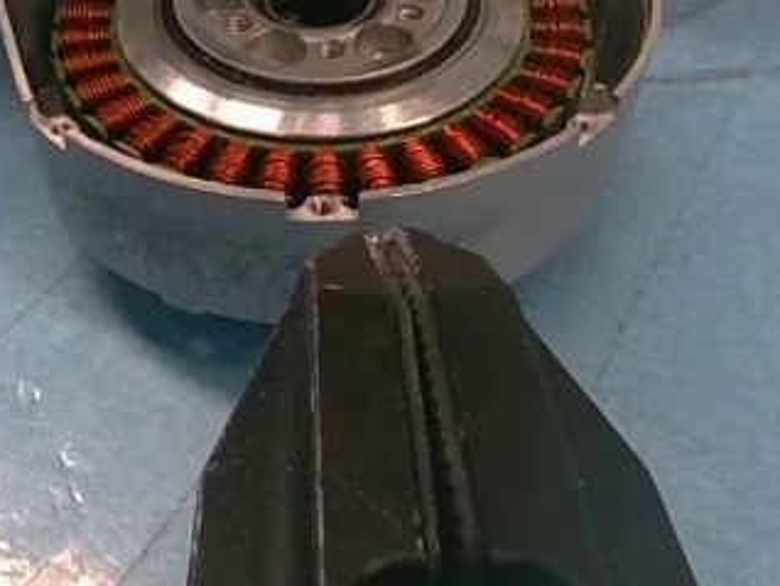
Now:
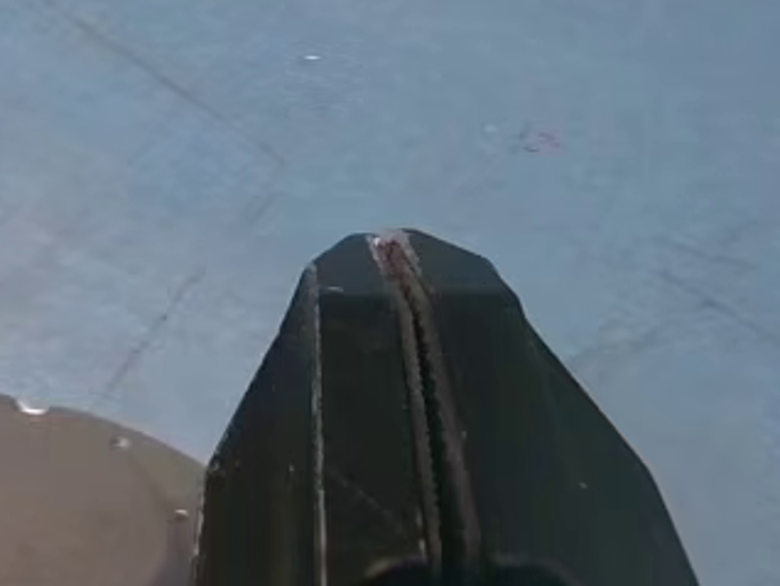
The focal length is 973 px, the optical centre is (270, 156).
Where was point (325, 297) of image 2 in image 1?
on the gripper
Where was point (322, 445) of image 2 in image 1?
on the gripper
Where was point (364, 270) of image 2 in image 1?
on the gripper
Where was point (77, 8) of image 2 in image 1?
out of view
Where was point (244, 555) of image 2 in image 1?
on the gripper
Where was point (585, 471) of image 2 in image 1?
on the gripper
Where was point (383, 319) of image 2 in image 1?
on the gripper
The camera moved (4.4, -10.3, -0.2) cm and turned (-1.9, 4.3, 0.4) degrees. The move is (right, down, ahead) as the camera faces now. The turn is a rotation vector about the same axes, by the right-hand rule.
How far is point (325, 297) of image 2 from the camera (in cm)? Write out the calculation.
Match in image 1: it moves with the camera, so can't triangulate
Estimated depth: about 8.0 cm
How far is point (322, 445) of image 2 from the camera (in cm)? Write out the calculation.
Match in image 1: it moves with the camera, so can't triangulate
Estimated depth: about 6.7 cm
